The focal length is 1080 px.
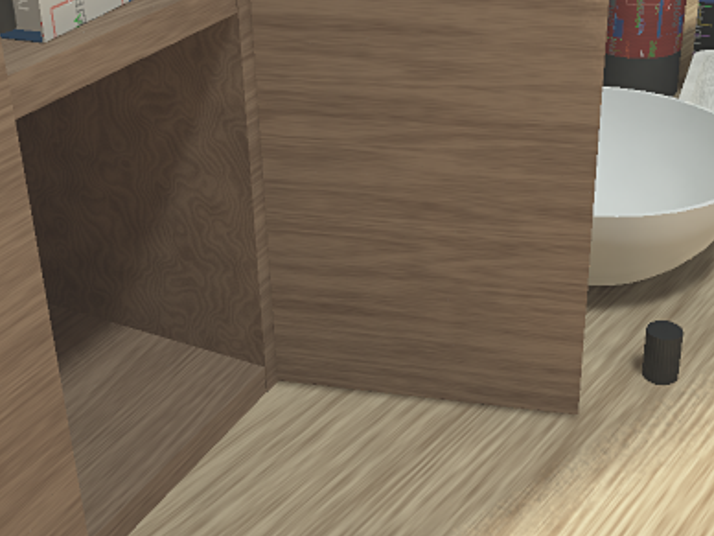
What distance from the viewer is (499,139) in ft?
1.563

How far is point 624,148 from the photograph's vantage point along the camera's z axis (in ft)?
2.393

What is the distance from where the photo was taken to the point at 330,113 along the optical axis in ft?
1.604

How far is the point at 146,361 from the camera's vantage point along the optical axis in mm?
567

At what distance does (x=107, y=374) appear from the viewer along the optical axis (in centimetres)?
55.8

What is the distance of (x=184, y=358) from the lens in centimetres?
56.9

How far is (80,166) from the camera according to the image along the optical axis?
55.7cm

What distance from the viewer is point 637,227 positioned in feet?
1.871

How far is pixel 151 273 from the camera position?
568 millimetres
